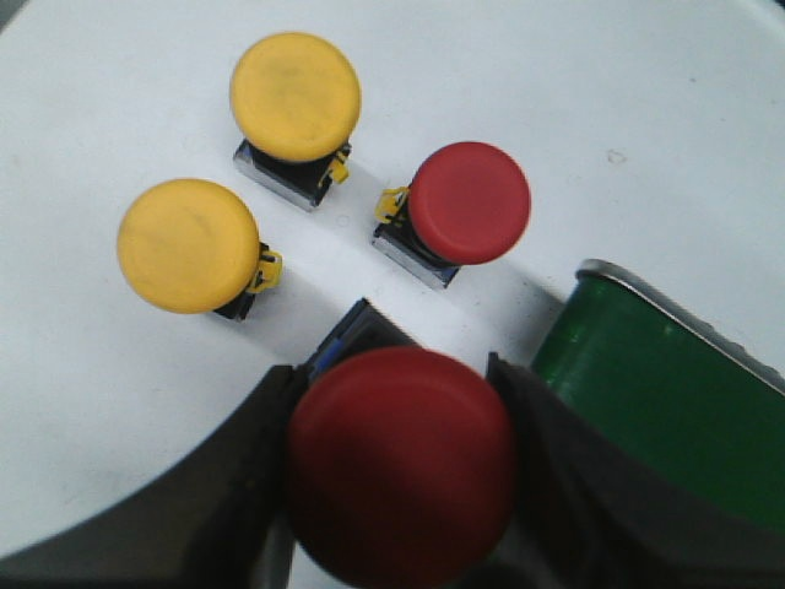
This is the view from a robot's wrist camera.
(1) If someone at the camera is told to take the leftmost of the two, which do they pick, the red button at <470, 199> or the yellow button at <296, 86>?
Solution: the yellow button
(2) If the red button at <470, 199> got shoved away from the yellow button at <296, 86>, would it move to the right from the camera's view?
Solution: yes
